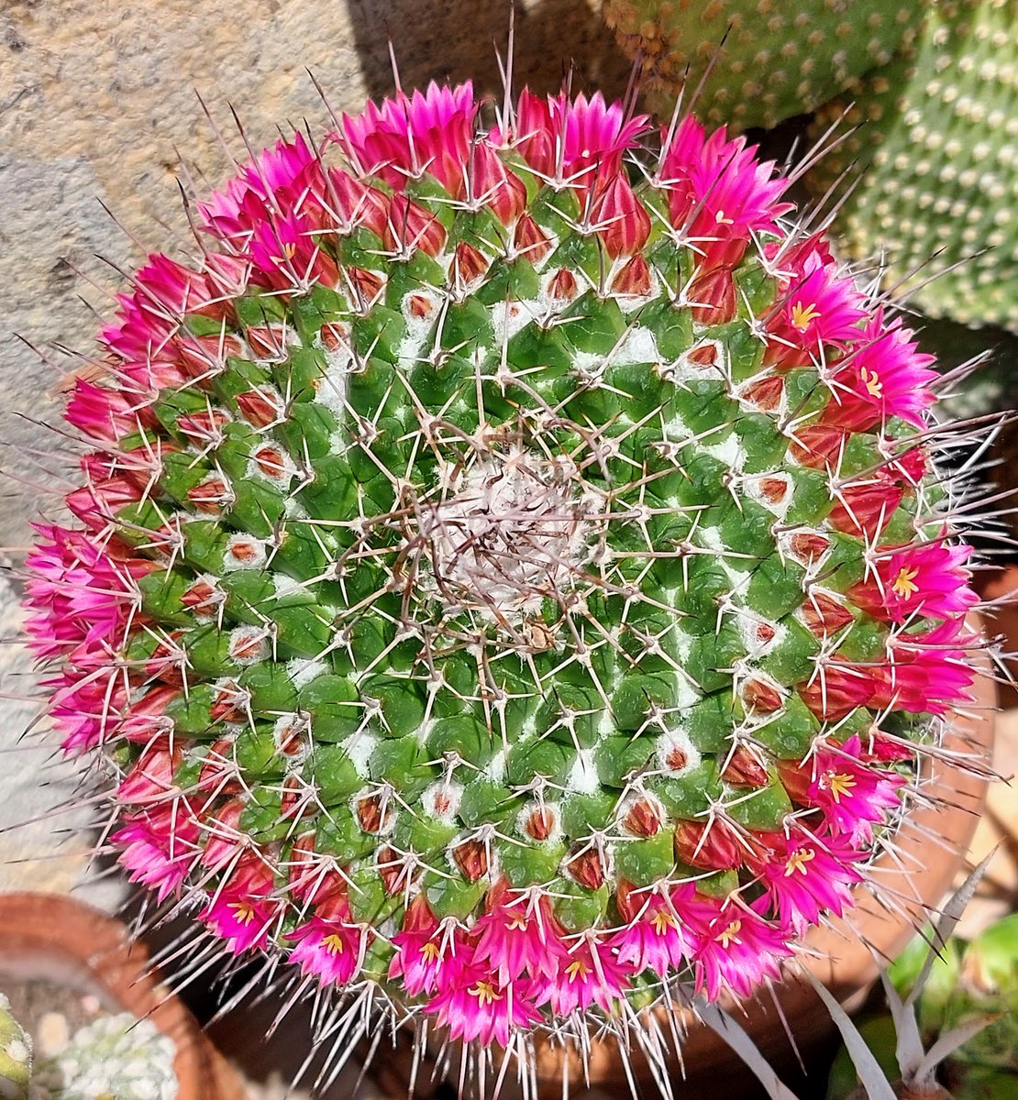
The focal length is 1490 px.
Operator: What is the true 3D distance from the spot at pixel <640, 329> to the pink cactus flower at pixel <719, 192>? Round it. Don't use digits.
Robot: One inch
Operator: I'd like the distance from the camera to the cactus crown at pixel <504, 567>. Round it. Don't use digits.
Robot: Seven inches
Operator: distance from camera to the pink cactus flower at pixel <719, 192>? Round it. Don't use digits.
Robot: Eight inches
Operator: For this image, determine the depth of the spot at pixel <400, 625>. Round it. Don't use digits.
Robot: Seven inches
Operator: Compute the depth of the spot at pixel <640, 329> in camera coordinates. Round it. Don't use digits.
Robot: Eight inches
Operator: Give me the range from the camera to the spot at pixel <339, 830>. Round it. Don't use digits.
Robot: Eight inches
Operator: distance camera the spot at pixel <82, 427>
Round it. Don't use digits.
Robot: Nine inches
